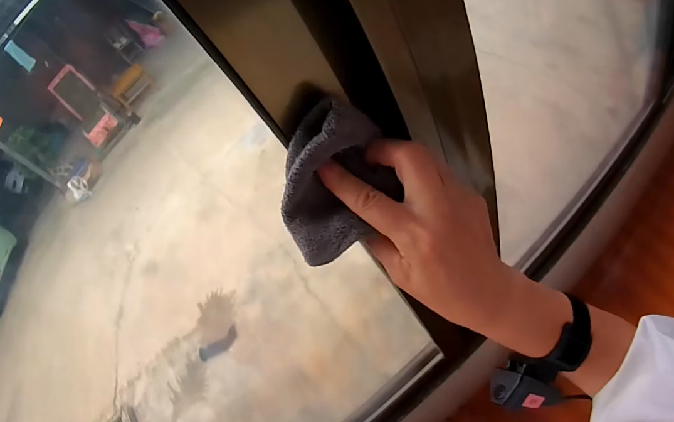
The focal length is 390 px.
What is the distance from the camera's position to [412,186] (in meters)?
0.227

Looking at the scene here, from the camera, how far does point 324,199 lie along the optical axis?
0.241 meters

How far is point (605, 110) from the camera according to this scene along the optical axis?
1643mm

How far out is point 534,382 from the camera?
0.829ft

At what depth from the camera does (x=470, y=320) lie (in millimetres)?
237

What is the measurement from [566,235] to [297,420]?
141.4 centimetres

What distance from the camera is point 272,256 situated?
2.143 metres

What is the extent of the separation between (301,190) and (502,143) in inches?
79.28

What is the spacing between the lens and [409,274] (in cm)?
24.1

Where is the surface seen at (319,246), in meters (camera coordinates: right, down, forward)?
(-0.011, 0.022, 0.240)

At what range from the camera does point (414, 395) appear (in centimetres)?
73.9

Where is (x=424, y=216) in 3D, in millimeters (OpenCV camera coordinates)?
(51, 2, 222)

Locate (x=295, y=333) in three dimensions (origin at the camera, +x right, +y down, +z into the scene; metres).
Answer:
(-0.200, 0.587, 1.789)

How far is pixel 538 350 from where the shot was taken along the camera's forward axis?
0.240 m
